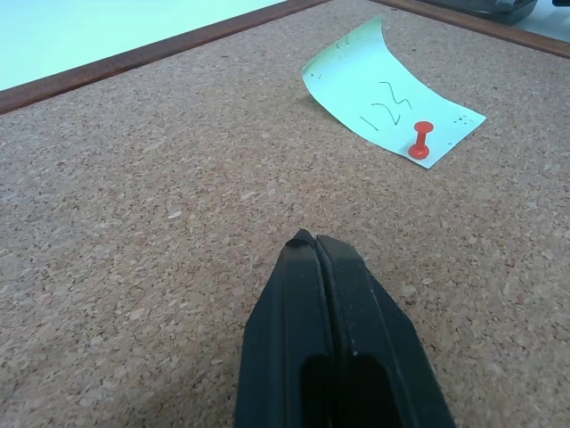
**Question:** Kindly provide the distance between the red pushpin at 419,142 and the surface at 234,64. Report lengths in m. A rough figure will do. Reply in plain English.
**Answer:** I get 0.11 metres.

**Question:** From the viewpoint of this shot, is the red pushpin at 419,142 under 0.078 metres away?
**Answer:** No.

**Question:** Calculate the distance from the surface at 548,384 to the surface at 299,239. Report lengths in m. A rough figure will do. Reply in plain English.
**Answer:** Roughly 0.07 metres.

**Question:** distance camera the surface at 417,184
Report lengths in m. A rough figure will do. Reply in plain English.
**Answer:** It's roughly 0.13 metres from the lens.

